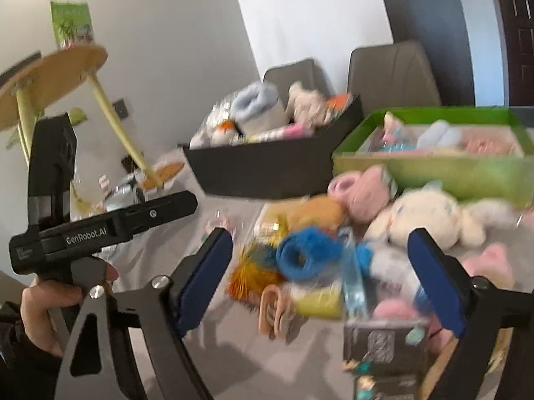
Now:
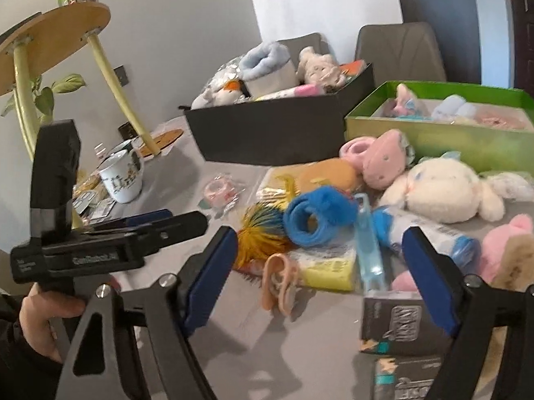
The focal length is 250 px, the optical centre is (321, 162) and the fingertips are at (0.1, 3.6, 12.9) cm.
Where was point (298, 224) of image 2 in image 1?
[288, 260]
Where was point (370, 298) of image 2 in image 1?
[349, 326]
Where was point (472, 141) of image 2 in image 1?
[453, 170]
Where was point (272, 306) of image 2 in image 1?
[269, 333]
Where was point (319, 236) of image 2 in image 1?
[307, 270]
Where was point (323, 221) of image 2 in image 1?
[310, 258]
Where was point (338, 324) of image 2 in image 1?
[326, 347]
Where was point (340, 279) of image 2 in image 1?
[327, 307]
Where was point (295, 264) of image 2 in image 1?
[288, 295]
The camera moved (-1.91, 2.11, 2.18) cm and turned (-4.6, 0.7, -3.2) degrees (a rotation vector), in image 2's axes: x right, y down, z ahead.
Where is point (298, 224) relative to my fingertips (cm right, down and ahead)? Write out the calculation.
Match in image 1: (288, 260)
Lens distortion: too large to triangulate
Depth by eye: about 21.8 cm
Right of the camera: about -2.1 cm
Down from the camera: about 5.6 cm
Offset = (right, down, depth) - fingertips = (-2.1, 5.6, 21.8) - (0.1, 3.6, 12.9) = (-2.2, 2.0, 8.9) cm
Would closing now pinch that exact spot? no
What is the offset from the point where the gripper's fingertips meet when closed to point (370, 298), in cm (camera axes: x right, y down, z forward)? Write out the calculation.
Match in image 1: (349, 326)
Lens distortion: significant, but it mostly cancels in the depth
Without the rotation = (349, 326) rotated by (4.6, -0.7, 3.2) degrees = (336, 300)
Shift in x = 336 - 370 = -34 px
Pixels from centre = 336 - 321 = 15 px
Depth = (focal length * move right - pixels from centre * move ahead) / shift = (250 * (-1.91) - 15 * 2.18) / (-34) = (-477.5 - 32.7) / (-34) = -510.2 / (-34) = 15.0 cm
Right of the camera: about 3.4 cm
Down from the camera: about 9.3 cm
Offset = (right, down, depth) - fingertips = (3.4, 9.3, 15.0) - (0.1, 3.6, 12.9) = (3.3, 5.7, 2.1) cm
Would closing now pinch that exact spot? no
